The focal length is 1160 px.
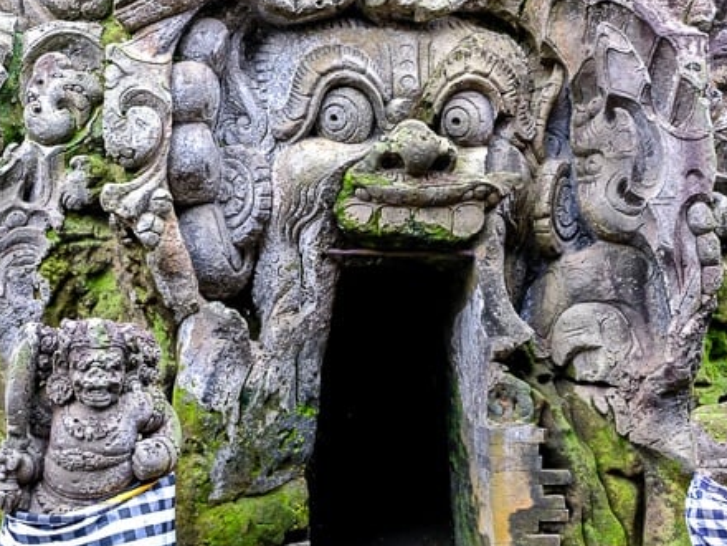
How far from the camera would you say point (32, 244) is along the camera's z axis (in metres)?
7.41

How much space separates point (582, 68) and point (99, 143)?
334 cm

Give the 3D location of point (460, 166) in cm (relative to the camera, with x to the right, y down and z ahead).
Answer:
(65, -72, 777)

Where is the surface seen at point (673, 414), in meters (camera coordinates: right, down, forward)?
(2.01, 0.91, 7.50)

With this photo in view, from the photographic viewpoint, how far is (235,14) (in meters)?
7.78

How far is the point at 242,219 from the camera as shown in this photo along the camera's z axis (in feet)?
25.1

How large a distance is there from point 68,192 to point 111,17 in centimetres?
140

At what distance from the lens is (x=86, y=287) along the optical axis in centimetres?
754

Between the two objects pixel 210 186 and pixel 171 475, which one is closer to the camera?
pixel 171 475

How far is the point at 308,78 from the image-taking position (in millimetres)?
7764

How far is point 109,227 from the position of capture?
7505 millimetres

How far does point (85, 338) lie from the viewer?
5.81 metres

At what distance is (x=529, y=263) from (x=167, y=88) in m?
2.88

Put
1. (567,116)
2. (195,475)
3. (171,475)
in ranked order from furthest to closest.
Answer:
1. (567,116)
2. (195,475)
3. (171,475)

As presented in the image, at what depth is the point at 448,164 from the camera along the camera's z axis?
24.8 ft

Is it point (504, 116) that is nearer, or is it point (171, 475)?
point (171, 475)

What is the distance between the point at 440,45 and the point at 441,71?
8.7 inches

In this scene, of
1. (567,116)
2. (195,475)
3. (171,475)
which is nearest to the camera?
(171,475)

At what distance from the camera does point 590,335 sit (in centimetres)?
784

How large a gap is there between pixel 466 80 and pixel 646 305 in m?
1.96

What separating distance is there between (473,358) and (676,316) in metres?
1.35

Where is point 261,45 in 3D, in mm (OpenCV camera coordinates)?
(-705, -1580, 8006)
